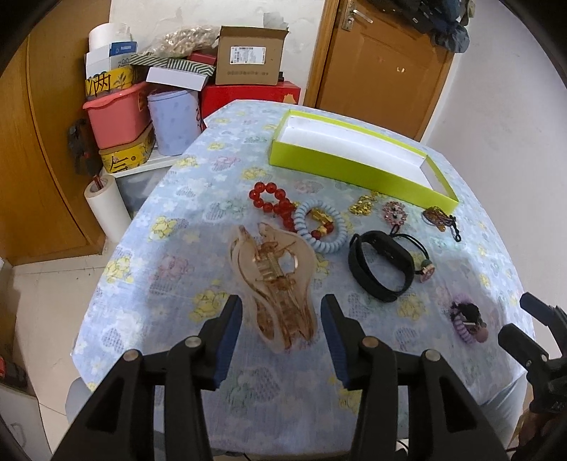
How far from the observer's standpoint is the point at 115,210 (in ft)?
2.07

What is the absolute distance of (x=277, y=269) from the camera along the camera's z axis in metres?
0.12

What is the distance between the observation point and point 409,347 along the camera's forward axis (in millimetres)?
134

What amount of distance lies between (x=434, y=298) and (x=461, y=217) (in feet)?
0.70

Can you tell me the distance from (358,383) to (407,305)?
12.6 centimetres

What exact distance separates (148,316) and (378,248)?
0.20 m

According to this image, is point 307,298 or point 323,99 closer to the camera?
point 307,298

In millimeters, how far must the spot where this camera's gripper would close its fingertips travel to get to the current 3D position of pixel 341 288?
57

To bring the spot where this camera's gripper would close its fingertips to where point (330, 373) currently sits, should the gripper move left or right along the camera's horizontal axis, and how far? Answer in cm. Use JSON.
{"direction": "right", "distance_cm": 3.3}

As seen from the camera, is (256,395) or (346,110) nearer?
(256,395)

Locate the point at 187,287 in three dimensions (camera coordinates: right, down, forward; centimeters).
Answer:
(-6.6, 3.2, 14.4)

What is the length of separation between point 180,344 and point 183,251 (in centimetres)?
10.4

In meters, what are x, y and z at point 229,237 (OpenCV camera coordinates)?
(-0.043, -0.005, 0.178)

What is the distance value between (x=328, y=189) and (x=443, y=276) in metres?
0.17

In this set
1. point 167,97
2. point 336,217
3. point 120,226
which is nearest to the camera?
point 336,217

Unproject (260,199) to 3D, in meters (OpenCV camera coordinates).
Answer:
(-0.018, -0.040, 0.196)

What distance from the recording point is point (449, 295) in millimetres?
170

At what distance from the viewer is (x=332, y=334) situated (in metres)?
0.09

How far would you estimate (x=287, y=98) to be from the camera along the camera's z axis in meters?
0.75

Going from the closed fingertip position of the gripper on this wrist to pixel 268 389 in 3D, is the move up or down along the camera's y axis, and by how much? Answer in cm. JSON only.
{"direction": "down", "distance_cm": 5.3}

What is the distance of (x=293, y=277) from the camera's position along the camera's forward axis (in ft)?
0.39

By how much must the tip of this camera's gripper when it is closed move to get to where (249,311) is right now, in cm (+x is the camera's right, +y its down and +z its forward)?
(-2.0, 1.1, 0.9)

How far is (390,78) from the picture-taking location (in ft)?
2.64

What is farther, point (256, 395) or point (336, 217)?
point (336, 217)

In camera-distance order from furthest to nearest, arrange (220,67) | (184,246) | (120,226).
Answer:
(120,226), (220,67), (184,246)

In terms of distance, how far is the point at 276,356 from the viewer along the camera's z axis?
12.4 centimetres

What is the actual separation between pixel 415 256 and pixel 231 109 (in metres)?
0.43
